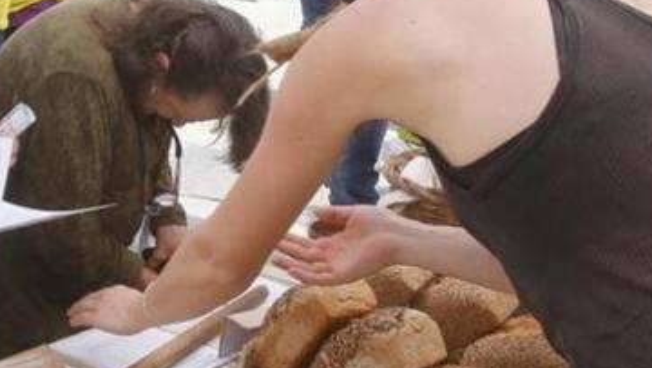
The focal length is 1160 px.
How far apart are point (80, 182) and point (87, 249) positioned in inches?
5.1

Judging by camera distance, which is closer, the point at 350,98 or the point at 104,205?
the point at 350,98

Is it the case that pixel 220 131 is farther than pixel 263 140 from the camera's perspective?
Yes

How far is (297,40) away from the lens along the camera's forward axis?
136 cm

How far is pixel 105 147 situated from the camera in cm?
223

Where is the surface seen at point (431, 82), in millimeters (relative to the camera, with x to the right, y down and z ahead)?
(98, -95, 1099)

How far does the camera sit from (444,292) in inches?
72.0

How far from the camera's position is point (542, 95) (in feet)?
3.47

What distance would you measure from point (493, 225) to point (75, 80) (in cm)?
126

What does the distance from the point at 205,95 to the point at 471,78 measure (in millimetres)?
1211

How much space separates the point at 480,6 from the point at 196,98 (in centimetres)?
120

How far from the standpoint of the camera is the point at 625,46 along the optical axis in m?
1.09

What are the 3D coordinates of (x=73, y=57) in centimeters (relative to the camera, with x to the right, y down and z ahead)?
(-49, -24, 220)

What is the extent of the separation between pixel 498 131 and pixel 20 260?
143cm

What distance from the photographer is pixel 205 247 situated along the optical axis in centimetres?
138

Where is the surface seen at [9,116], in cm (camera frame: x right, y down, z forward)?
(-59, -12, 212)

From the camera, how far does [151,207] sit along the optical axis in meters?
2.47

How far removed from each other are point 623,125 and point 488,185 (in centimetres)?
13

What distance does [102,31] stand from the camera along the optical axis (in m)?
2.26

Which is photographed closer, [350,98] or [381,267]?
[350,98]

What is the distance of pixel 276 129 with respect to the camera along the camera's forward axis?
1.23 metres

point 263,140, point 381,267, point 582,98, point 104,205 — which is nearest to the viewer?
point 582,98

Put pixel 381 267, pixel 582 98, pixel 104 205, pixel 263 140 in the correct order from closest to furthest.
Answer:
1. pixel 582 98
2. pixel 263 140
3. pixel 381 267
4. pixel 104 205
